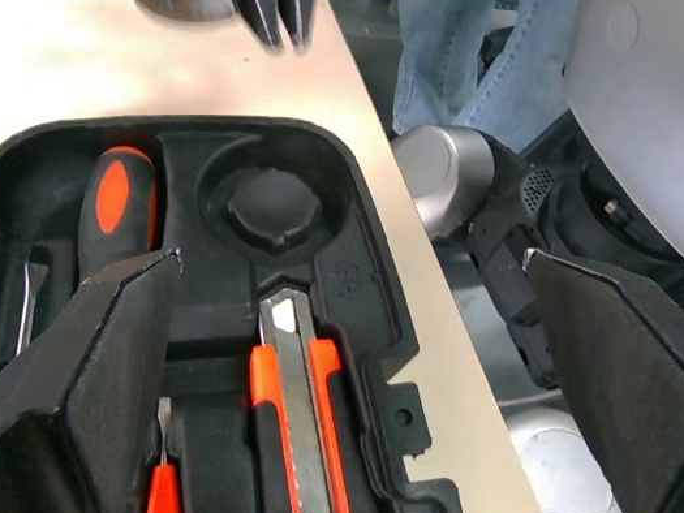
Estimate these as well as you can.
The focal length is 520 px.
(1) What's the z-distance of the utility knife at (295, 422) from the camera?
A. 15 cm
B. 24 cm
Solution: A. 15 cm
(2) What's the z-distance of the black-and-orange screwdriver at (119, 207) from the camera?
A. 18 cm
B. 9 cm
Solution: A. 18 cm
(3) What's the z-distance of the point at (140, 149) from the camera?
A. 10 cm
B. 14 cm
C. 20 cm
Solution: C. 20 cm
(4) What's the z-distance of the point at (216, 237) from the camera?
A. 9 cm
B. 18 cm
C. 40 cm
D. 4 cm
Solution: B. 18 cm
(5) What's the z-distance of the point at (42, 233) from the camera?
A. 18 cm
B. 13 cm
C. 26 cm
Solution: A. 18 cm
